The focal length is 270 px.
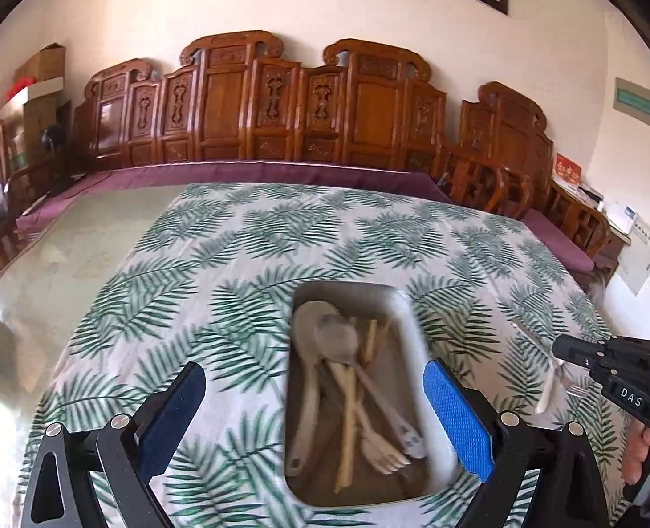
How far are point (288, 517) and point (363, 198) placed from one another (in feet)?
1.907

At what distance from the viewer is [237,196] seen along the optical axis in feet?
1.798

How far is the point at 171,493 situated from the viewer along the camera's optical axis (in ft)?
0.428

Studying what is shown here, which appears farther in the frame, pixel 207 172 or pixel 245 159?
pixel 245 159

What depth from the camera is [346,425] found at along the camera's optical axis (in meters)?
0.205

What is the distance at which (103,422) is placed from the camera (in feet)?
0.519

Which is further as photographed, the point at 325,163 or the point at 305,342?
the point at 325,163

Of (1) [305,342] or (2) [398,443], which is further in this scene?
(1) [305,342]

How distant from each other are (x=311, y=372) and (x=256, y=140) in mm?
1164

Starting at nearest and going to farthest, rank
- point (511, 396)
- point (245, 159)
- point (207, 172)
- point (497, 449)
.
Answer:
point (497, 449) → point (511, 396) → point (207, 172) → point (245, 159)

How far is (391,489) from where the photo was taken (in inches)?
6.28

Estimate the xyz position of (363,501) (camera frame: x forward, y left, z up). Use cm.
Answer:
(15.0, -3.3, -18.1)

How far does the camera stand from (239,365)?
0.243 meters

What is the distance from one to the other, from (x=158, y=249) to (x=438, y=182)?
1126mm

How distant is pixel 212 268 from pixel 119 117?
1407mm

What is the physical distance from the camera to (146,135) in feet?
3.512

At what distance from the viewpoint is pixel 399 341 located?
0.281 m

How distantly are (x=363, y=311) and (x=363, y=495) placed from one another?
7.44 inches

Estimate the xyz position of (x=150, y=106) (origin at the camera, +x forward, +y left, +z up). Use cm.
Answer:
(101.5, 87.1, 83.1)

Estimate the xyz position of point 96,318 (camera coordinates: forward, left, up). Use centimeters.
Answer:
(25.3, 28.9, -6.3)

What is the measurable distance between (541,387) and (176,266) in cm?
52.2

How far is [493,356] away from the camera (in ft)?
0.915

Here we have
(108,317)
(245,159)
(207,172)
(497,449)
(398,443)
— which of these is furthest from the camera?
(245,159)
